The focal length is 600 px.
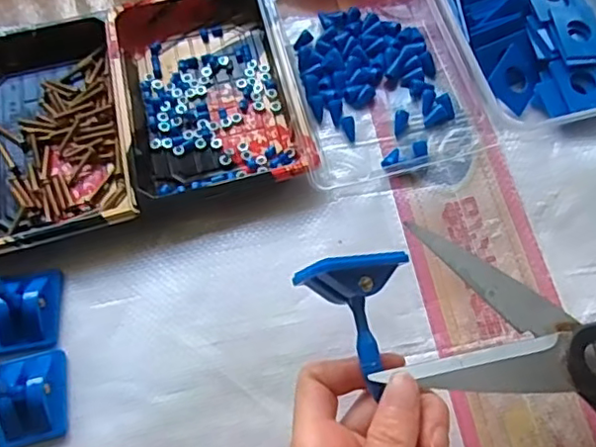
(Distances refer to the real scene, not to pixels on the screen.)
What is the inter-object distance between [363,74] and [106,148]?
0.17 metres

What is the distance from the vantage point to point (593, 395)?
0.889 ft

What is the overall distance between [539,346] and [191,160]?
234 millimetres

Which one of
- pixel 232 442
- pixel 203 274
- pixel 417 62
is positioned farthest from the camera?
pixel 417 62

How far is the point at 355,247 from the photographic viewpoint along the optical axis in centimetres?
35.6

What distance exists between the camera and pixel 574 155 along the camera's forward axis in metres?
0.36

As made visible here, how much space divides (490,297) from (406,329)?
0.225 ft

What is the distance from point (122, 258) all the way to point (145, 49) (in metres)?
0.15

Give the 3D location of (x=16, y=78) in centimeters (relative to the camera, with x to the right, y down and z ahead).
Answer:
(-19.3, -10.1, 43.2)

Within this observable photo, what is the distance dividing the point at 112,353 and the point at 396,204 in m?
0.18

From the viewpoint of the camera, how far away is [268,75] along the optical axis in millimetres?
411

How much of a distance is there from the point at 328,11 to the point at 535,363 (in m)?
0.29

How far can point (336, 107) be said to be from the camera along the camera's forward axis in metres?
0.39

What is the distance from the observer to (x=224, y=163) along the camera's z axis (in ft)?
1.26

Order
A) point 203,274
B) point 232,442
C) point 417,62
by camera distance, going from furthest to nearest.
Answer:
point 417,62 → point 203,274 → point 232,442

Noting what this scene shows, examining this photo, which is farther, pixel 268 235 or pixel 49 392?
pixel 268 235

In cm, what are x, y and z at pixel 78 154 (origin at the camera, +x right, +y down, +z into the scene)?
(-13.8, -4.5, 39.8)

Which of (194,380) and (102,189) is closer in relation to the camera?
(194,380)

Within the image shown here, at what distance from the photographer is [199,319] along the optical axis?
0.35 m

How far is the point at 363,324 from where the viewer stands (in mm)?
267

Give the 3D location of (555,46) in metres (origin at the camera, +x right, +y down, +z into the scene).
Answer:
(0.171, -0.117, 0.375)

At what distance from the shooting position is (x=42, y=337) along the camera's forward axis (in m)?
0.35

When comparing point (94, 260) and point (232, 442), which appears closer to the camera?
point (232, 442)
